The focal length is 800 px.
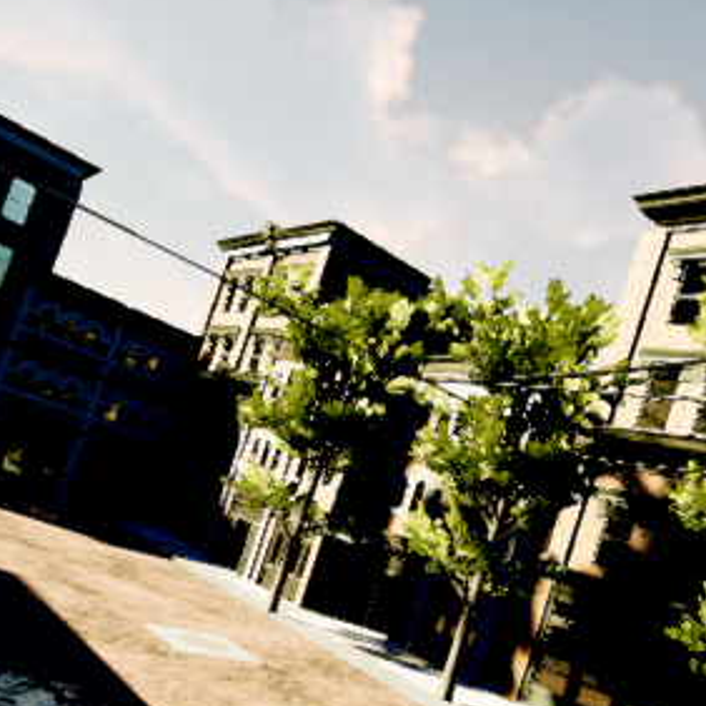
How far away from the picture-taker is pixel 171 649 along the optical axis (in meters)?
15.9

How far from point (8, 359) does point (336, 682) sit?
2645 centimetres

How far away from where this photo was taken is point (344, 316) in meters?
23.2

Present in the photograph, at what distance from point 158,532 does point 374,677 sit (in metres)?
21.8

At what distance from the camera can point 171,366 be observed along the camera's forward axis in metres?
42.4

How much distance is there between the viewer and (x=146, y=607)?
19.6 meters

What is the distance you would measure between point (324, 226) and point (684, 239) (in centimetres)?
1730

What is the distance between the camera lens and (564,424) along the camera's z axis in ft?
57.8

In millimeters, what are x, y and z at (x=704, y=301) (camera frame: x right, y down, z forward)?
(6482, -929, 14372)

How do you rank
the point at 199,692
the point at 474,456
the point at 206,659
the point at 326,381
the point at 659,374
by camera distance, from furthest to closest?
the point at 326,381, the point at 659,374, the point at 474,456, the point at 206,659, the point at 199,692

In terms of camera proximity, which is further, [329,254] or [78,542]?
[329,254]

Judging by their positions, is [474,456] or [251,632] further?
[251,632]

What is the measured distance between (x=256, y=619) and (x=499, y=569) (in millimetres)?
7093

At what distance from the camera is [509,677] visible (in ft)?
67.9

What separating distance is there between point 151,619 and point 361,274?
21.3m

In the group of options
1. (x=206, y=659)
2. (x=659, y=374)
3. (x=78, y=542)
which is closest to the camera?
(x=206, y=659)

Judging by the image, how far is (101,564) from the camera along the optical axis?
2429 cm

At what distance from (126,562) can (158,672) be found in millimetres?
13126

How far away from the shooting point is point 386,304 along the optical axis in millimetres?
24239

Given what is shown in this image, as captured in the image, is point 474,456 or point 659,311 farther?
point 659,311

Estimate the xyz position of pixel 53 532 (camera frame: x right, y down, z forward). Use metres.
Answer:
(-10.06, 6.30, 28.42)

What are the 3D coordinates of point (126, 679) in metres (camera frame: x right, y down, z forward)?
(-3.64, 5.33, 12.88)

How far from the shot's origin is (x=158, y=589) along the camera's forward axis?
74.8 ft
